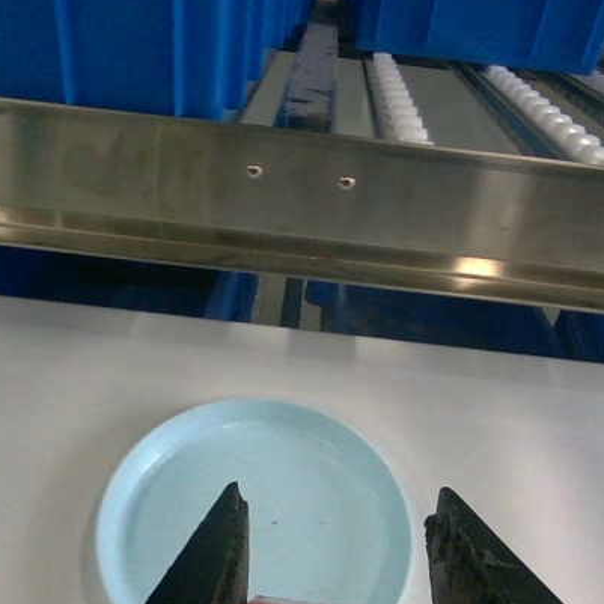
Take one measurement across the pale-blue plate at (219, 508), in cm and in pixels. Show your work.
True span ≈ 18.2 cm
Endpoints: (98, 514), (402, 501)
Span in pixels = sqrt((402 - 98)^2 + (514 - 501)^2) = 304 px
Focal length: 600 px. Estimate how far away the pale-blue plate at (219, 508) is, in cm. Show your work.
Distance = focal length * true span / span in pixels = 600 * 18.2 / 304 = 35.9 cm
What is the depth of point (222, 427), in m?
0.411
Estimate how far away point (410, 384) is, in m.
0.466
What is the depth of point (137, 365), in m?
0.456
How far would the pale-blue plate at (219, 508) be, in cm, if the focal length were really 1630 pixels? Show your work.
Distance = focal length * true span / span in pixels = 1630 * 18.2 / 304 = 97.6 cm
